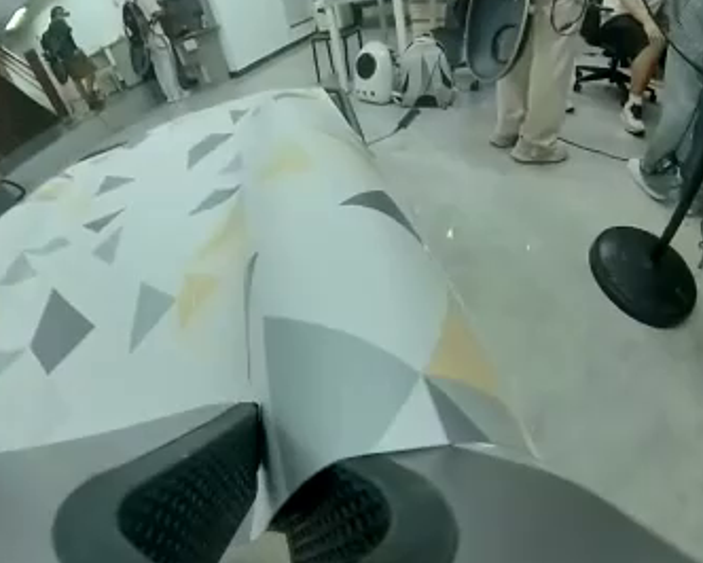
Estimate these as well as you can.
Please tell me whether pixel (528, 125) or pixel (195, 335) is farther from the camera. pixel (528, 125)
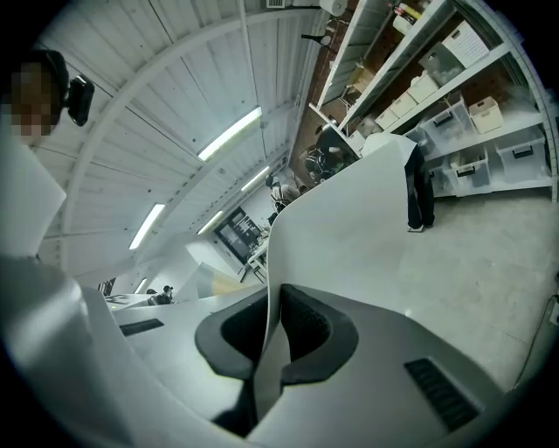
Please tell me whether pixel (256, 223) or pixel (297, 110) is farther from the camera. pixel (256, 223)
